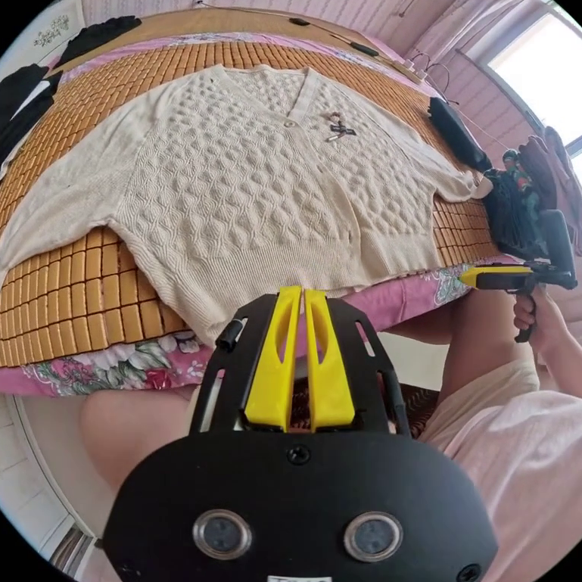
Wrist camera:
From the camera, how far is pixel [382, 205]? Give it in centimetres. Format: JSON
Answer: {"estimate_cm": 29.5}
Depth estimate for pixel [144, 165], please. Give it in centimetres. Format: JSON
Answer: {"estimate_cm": 21.0}
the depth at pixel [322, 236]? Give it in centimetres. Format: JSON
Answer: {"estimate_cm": 25.2}
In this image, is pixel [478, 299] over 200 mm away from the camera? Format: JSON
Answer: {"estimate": true}
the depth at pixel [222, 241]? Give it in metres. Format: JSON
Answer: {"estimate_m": 0.216}
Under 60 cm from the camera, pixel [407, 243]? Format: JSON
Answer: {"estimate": true}
